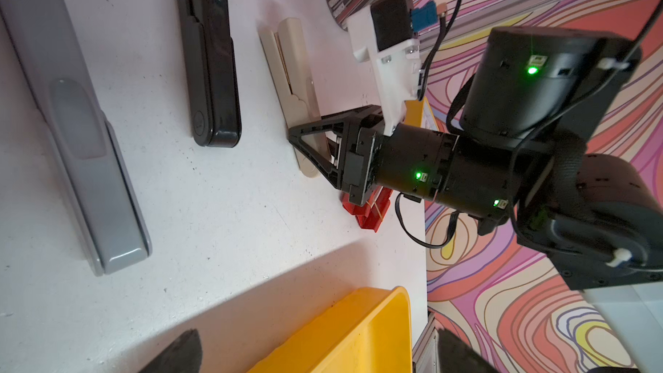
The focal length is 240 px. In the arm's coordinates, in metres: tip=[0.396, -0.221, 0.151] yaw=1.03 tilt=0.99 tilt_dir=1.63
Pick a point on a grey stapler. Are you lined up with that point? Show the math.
Grey stapler: at (86, 144)
Going straight down, the gripper lands at: (173, 283)
Error right in the image ~ -0.052 m
Error up in the image ~ 0.079 m
Image right, in the arm's axes = (cos(yaw), sin(yaw)) = (cos(1.03), sin(1.03)) = (0.515, 0.857)
Image up, in the arm's axes = (-sin(yaw), cos(yaw)) = (-0.857, 0.515)
Move = error right * image right + error up * image up = -0.052 * (0.515, 0.857) + 0.079 * (-0.857, 0.515) = (-0.094, -0.004) m
Target = tip + move = (0.396, -0.221) + (-0.094, -0.004) = (0.302, -0.225) m
Distance to move = sqrt((-0.094)**2 + (-0.004)**2) = 0.094 m
Lined up (within 0.02 m)? 0.094 >= 0.02, so no
